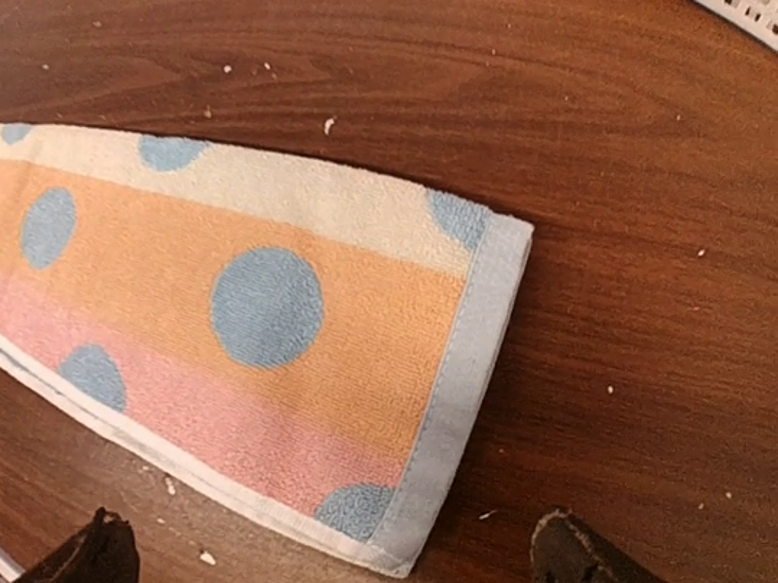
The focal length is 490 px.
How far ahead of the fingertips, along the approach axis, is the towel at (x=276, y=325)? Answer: 8.6cm
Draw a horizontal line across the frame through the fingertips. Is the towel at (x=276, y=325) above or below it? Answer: above
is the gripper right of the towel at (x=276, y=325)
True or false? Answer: true
